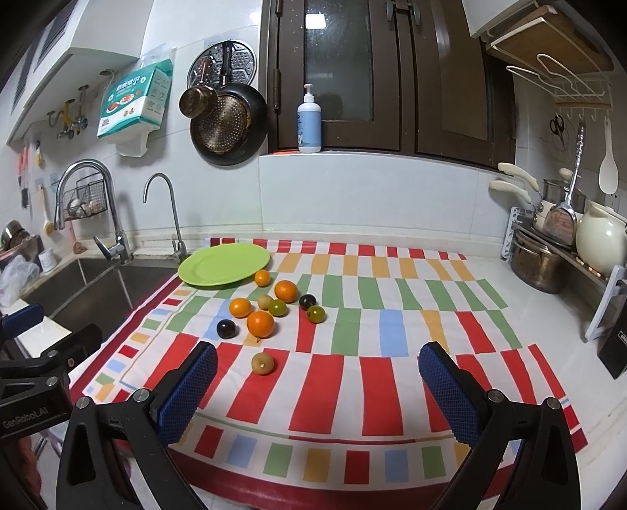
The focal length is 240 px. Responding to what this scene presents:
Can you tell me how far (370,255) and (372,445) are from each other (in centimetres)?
46.3

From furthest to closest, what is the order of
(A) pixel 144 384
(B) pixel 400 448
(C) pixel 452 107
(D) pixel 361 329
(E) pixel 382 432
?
(C) pixel 452 107 → (D) pixel 361 329 → (A) pixel 144 384 → (E) pixel 382 432 → (B) pixel 400 448

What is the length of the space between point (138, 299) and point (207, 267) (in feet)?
0.61

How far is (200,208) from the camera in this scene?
2.151 feet

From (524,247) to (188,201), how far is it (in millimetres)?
936

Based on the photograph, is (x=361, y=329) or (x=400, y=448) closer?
(x=400, y=448)

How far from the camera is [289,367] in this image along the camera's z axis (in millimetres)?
282

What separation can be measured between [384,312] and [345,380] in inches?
6.06

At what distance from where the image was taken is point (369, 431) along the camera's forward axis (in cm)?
19.5

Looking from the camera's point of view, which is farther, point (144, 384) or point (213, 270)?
point (213, 270)

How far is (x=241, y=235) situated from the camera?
657 millimetres

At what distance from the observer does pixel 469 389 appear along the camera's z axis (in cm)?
6.3

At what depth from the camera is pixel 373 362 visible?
285mm

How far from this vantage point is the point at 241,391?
244mm

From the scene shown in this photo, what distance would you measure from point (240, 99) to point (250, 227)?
0.35m

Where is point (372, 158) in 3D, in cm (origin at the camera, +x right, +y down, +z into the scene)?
(14.2, -23.8, 55.4)

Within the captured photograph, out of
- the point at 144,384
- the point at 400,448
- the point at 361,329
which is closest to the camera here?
the point at 400,448

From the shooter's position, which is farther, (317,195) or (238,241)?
(238,241)

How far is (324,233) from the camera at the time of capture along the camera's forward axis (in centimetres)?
63.1

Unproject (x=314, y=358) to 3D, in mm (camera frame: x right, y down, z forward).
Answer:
(1, 133, 297)

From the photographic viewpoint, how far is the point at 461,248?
59.2cm

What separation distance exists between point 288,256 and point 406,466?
0.51 metres

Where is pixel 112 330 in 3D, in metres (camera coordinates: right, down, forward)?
(-0.378, 0.133, 0.326)
